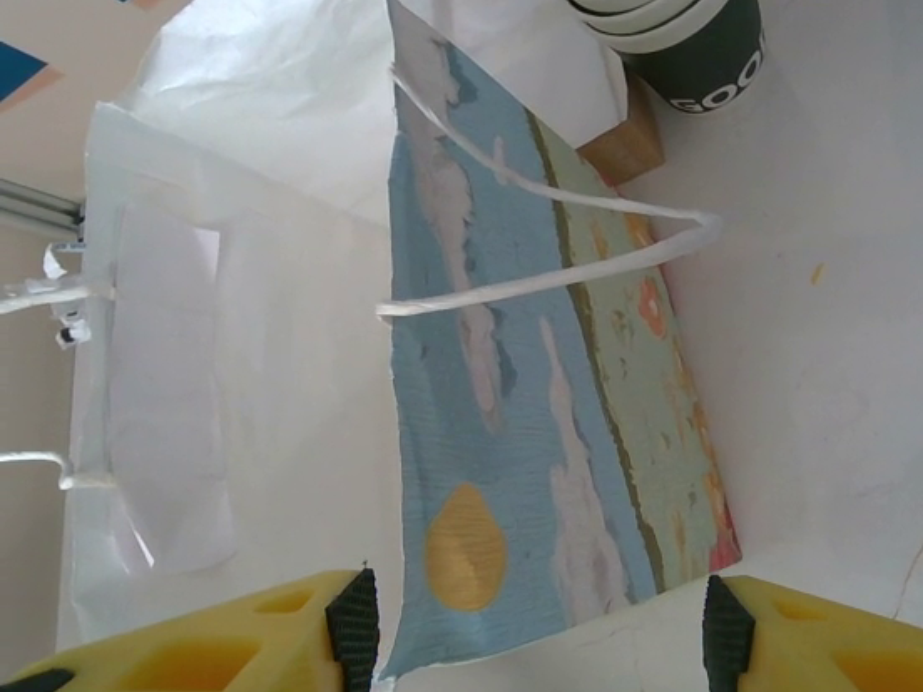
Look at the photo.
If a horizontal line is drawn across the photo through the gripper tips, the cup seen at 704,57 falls above it.
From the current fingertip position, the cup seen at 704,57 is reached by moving 0.083 m right, 0.064 m up and 0.295 m forward.
